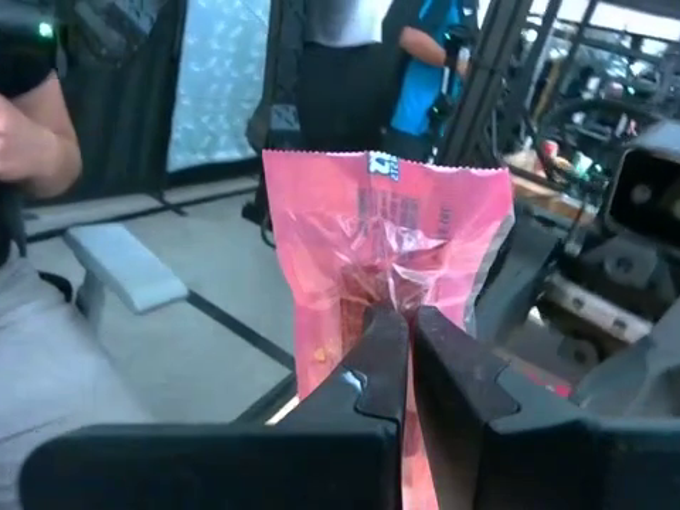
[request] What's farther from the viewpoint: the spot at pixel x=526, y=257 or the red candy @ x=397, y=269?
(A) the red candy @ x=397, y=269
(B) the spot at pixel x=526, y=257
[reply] B
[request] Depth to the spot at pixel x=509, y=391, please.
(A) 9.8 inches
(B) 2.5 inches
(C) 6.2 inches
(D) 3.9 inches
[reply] B
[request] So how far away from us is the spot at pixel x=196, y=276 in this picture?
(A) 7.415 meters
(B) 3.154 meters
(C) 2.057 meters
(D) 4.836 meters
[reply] C
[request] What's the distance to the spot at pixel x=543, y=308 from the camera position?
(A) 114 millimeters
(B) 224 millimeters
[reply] B
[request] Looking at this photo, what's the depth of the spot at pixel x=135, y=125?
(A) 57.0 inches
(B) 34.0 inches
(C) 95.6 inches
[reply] C
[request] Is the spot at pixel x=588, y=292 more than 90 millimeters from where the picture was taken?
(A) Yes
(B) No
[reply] A
